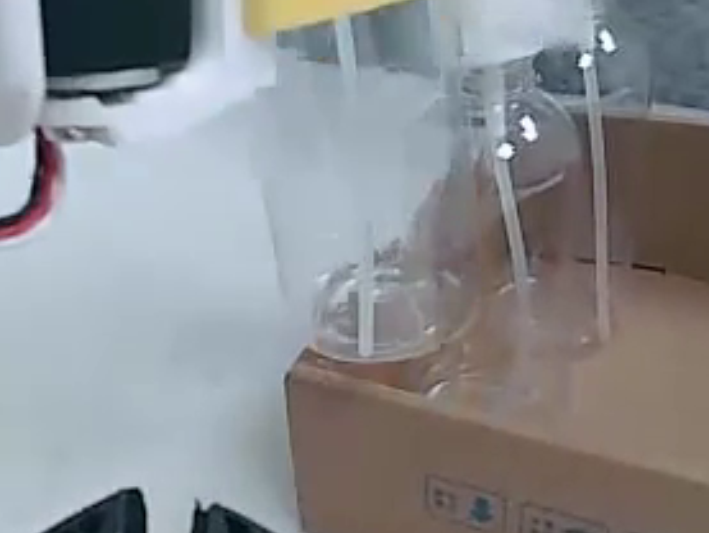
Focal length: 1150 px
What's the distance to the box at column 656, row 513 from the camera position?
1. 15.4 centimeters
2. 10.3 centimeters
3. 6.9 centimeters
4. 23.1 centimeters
4
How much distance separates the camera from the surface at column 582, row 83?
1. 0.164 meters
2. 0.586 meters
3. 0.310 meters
3
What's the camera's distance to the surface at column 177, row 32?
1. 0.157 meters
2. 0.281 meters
1
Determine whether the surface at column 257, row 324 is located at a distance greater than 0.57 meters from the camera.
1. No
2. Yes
1
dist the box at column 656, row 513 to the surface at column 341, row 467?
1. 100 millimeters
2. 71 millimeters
2
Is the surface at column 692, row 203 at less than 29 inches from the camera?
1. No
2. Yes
2
